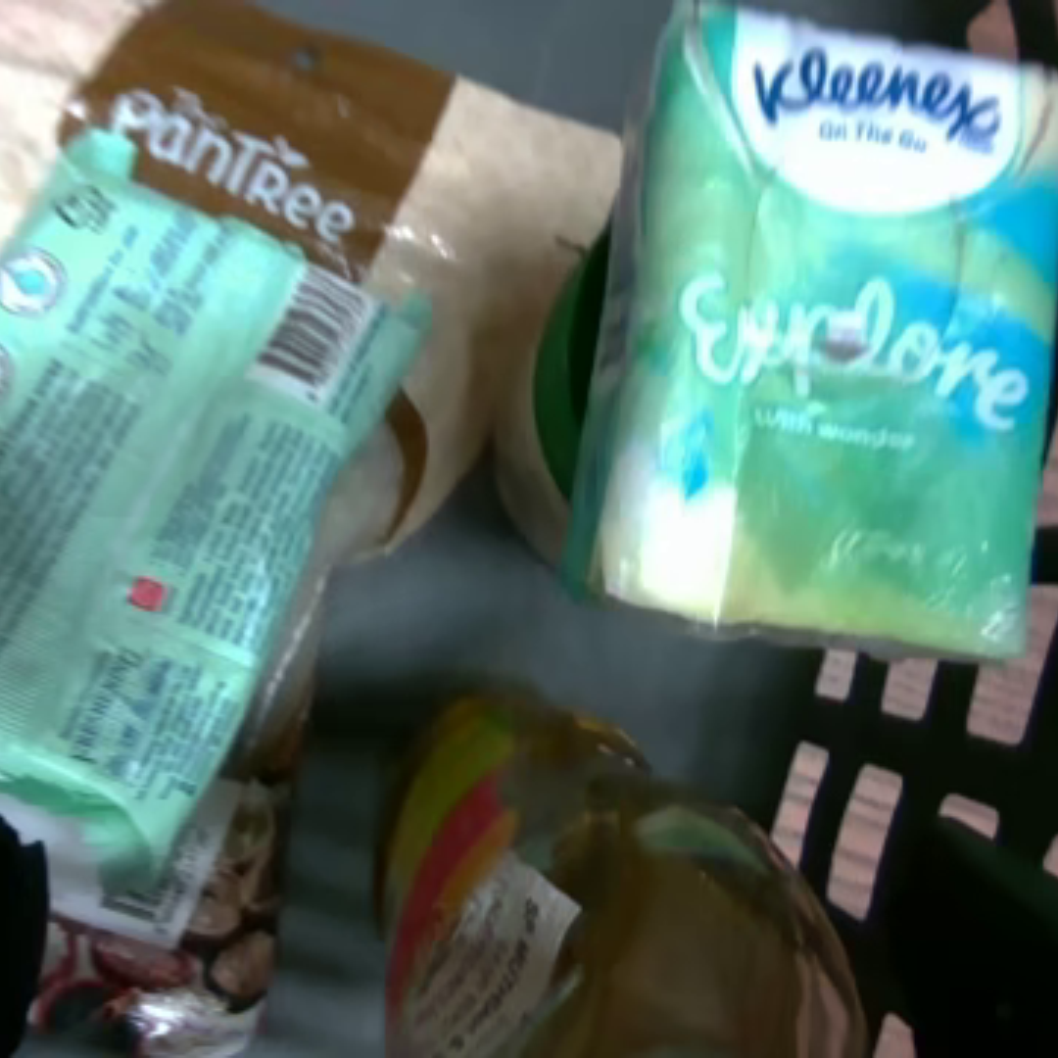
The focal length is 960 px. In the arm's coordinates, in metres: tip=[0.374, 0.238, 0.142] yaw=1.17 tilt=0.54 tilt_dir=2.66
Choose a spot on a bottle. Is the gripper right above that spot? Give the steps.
Bottle: pixel (603, 921)
Going straight down, the gripper lands at: (405, 727)
Gap right in the image ~ 0.017 m
Gap up in the image ~ -0.005 m
Image right, in the arm's axes = (cos(yaw), sin(yaw)) = (cos(1.17), sin(1.17)) = (0.390, 0.921)
Image up, in the arm's axes = (-sin(yaw), cos(yaw)) = (-0.921, 0.390)
Move = gap right * image right + gap up * image up = 0.017 * (0.390, 0.921) + (-0.005) * (-0.921, 0.390) = (0.011, 0.014) m
Goal = tip + move = (0.374, 0.238) + (0.011, 0.014) = (0.385, 0.252) m
Distance to move = sqrt(0.011**2 + 0.014**2) = 0.018 m
Lined up (within 0.02 m)? 0.018 < 0.02, so yes
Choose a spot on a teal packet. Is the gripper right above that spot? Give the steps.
Teal packet: pixel (24, 621)
Going straight down, the gripper lands at: (405, 727)
Gap right in the image ~ -0.064 m
Gap up in the image ~ 0.024 m
Image right, in the arm's axes = (cos(yaw), sin(yaw)) = (cos(1.17), sin(1.17)) = (0.390, 0.921)
Image up, in the arm's axes = (-sin(yaw), cos(yaw)) = (-0.921, 0.390)
Move = gap right * image right + gap up * image up = -0.064 * (0.390, 0.921) + 0.024 * (-0.921, 0.390) = (-0.047, -0.050) m
Goal = tip + move = (0.374, 0.238) + (-0.047, -0.050) = (0.327, 0.188) m
Distance to move = sqrt((-0.047)**2 + (-0.050)**2) = 0.069 m
Lined up (within 0.02 m)? 0.069 >= 0.02, so no
